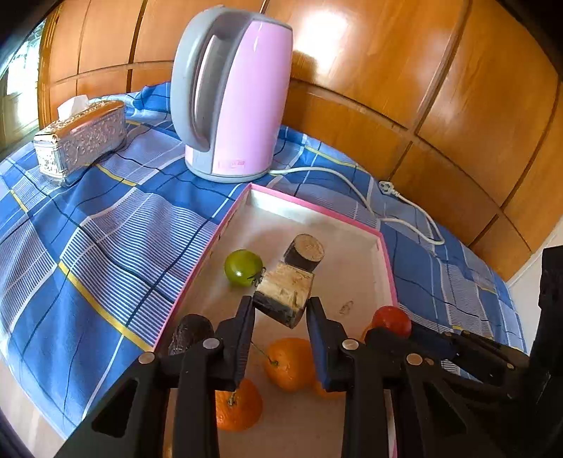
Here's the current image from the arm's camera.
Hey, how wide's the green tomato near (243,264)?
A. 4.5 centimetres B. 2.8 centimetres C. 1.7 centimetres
B
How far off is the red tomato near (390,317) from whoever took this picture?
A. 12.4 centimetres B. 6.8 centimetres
A
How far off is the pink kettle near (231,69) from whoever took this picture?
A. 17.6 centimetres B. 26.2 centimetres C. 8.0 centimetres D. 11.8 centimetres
A
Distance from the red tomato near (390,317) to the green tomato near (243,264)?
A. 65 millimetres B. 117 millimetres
B
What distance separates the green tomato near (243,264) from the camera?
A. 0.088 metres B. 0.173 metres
B
